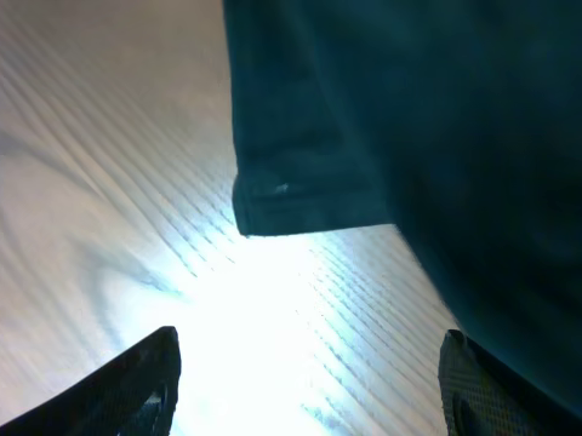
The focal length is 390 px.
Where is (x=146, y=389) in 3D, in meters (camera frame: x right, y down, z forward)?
(-0.028, 0.033, 0.078)

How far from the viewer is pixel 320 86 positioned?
0.186m

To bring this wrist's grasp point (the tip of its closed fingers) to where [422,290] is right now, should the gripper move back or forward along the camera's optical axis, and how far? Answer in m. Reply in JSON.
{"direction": "forward", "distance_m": 0.084}

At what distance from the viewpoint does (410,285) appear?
0.180m

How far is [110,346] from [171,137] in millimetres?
129

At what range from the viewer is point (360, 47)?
17.6 cm

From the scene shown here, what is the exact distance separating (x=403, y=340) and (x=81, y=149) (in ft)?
0.682

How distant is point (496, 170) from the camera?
0.159 meters

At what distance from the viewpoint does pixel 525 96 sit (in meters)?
0.154

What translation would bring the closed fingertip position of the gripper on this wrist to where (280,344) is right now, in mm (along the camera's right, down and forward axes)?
(-10, 31, 108)

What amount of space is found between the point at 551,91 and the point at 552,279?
76 millimetres

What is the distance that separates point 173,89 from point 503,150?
6.54 inches

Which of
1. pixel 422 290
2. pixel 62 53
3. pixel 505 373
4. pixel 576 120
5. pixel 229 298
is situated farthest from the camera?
pixel 62 53

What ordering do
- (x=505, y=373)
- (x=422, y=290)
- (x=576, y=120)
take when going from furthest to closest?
1. (x=422, y=290)
2. (x=576, y=120)
3. (x=505, y=373)

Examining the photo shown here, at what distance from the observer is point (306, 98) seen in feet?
0.622

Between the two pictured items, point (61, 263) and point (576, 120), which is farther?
point (61, 263)

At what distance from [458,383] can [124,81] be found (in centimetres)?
22.2

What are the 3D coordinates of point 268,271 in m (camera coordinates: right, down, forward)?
(-0.011, 0.028, 0.203)

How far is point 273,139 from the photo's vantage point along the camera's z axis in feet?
0.638

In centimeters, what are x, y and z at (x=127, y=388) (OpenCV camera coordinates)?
(-2.9, 3.0, 7.1)

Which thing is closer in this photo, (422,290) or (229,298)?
(422,290)

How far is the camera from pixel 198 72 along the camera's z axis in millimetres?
209

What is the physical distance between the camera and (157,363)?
8.3 centimetres

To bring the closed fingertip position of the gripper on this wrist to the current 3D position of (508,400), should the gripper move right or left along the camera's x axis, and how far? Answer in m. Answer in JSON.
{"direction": "right", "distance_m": 0.031}

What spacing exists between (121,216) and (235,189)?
0.074m

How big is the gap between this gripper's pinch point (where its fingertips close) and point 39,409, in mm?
55

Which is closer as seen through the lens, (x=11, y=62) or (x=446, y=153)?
(x=446, y=153)
